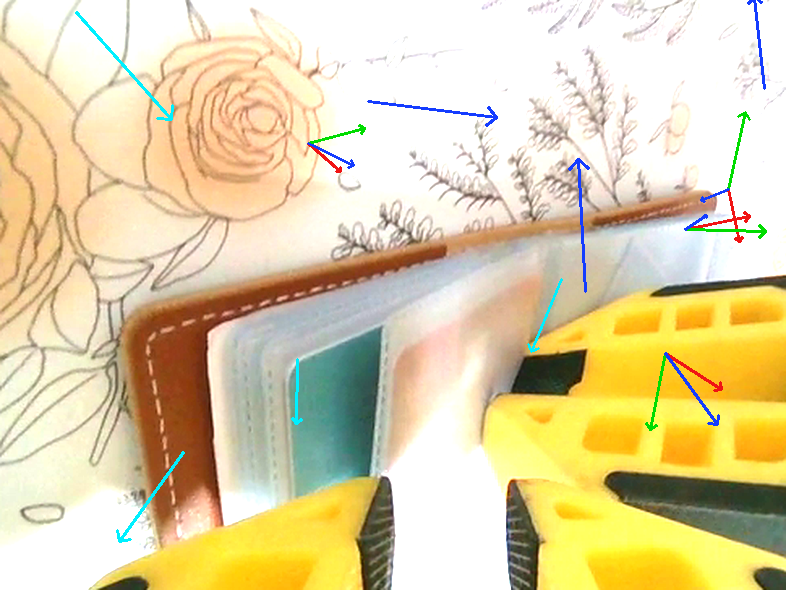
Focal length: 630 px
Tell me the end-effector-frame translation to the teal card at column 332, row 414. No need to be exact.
0.02 meters to the left, 0.01 meters up and 0.01 meters forward

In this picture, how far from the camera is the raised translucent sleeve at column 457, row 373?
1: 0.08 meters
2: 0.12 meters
2: 0.12 meters

